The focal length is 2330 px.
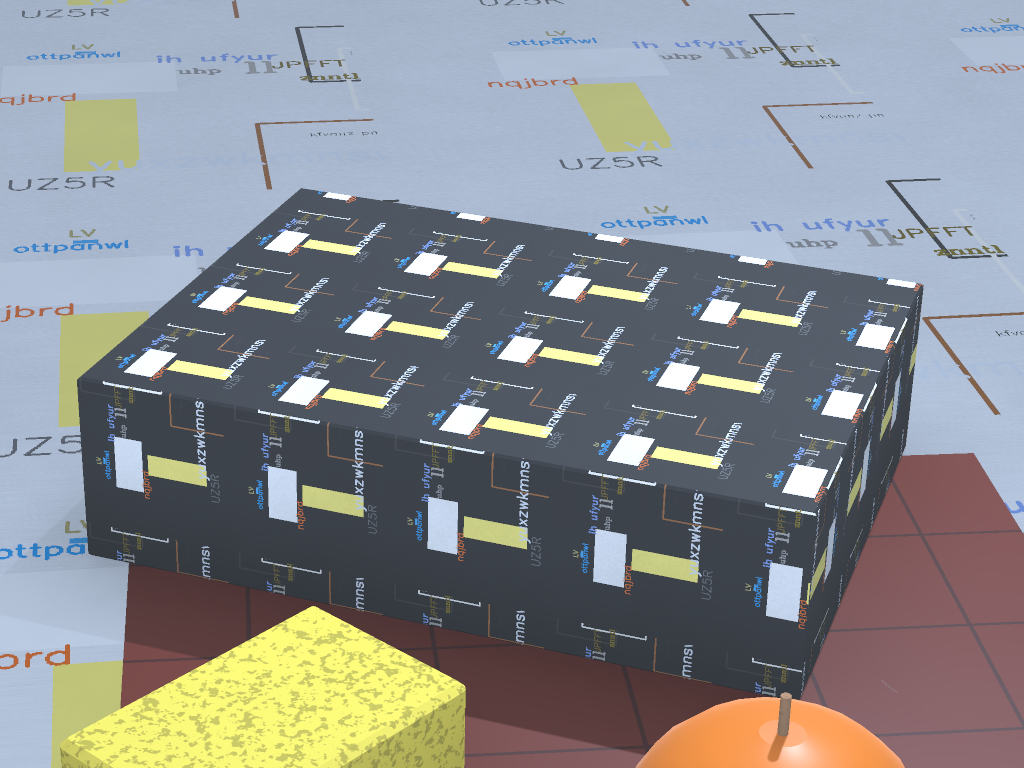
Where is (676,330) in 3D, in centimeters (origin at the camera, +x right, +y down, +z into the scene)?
(5.2, -1.7, 73.5)

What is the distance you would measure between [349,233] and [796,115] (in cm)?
36.2

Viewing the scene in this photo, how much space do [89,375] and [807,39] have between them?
602mm

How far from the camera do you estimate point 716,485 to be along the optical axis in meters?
0.645

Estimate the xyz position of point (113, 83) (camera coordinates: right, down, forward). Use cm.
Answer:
(-19.1, -14.4, 111.5)

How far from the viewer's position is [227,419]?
0.683 metres

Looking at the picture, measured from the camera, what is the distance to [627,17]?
1.227 metres

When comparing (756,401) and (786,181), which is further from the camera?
(786,181)

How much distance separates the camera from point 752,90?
112.8 cm

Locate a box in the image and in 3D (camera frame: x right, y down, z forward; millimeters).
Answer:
[512, 434], at (0, 14, 669)

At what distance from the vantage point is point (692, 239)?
0.960 m

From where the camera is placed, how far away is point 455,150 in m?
1.046

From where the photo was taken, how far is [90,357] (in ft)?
2.784

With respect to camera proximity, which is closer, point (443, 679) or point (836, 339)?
point (443, 679)

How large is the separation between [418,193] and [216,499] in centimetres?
32.7

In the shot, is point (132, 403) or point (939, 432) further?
point (939, 432)

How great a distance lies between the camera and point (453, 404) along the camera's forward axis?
0.685 meters

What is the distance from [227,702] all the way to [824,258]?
16.84 inches
